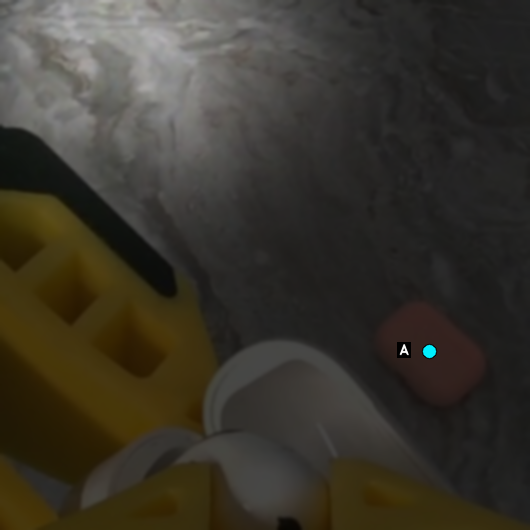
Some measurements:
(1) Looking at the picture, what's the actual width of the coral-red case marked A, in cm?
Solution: 6.1 cm.
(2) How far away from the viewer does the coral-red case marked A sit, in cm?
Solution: 41.2 cm.
